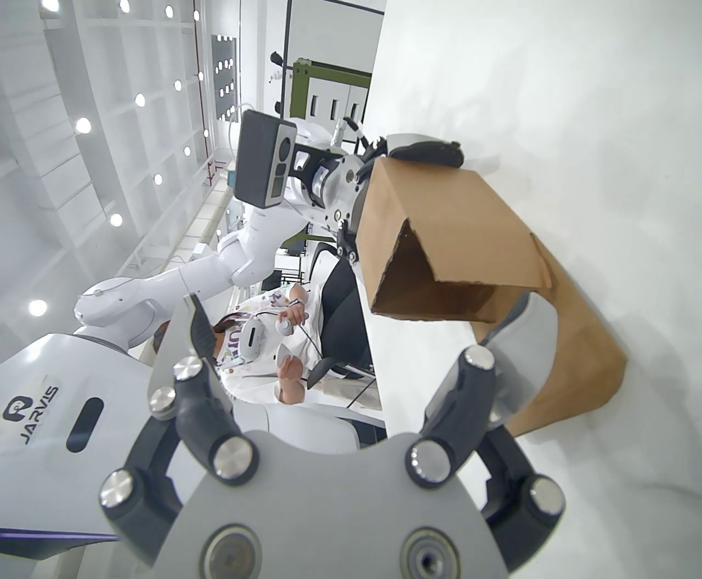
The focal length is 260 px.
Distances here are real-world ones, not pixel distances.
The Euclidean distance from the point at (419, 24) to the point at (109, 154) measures 569.9 centimeters.
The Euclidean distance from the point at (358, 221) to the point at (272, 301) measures 91.2 centimeters.
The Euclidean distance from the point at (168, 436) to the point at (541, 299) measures 12.3 centimeters.
